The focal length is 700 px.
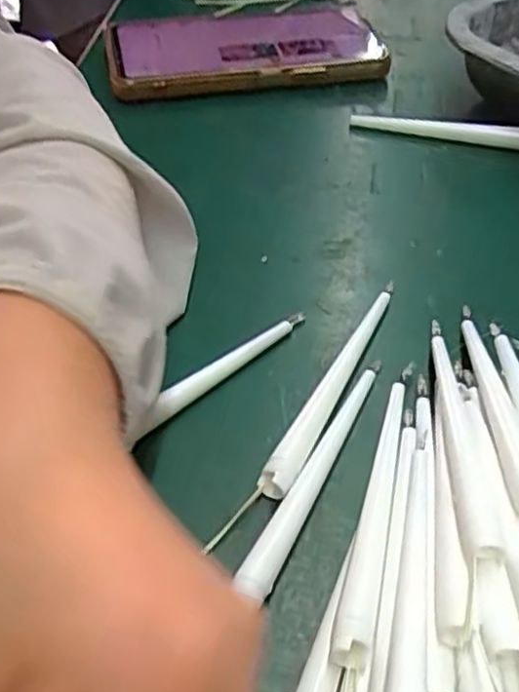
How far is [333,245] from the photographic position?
1.105ft

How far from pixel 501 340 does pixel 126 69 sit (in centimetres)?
28.3

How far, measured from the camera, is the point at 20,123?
0.785 feet

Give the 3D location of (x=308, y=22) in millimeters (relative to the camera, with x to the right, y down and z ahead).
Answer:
(32, -206, 478)

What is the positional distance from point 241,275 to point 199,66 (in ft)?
0.55

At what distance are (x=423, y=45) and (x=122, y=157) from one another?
288mm

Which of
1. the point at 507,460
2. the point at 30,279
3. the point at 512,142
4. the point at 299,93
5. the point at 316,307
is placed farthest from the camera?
the point at 299,93

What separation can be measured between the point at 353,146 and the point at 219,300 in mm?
140

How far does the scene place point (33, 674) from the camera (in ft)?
0.36

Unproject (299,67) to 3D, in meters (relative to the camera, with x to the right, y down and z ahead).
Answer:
(0.024, -0.163, 0.436)

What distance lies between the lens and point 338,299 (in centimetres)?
31.0

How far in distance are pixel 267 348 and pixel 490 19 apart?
0.898ft

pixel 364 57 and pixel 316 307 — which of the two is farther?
pixel 364 57

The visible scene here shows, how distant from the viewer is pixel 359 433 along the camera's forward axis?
0.26 metres

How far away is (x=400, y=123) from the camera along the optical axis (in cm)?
40.6

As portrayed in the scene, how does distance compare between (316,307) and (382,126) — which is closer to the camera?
(316,307)

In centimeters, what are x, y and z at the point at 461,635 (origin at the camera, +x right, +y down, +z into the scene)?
(5.4, 7.7, 17.6)

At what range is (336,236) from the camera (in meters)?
0.34

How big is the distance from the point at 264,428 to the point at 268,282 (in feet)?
0.28

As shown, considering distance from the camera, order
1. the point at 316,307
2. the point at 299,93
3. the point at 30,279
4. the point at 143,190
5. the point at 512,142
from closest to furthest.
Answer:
the point at 30,279, the point at 143,190, the point at 316,307, the point at 512,142, the point at 299,93

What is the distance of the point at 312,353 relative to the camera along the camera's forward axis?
288 mm

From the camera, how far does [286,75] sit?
1.418 ft
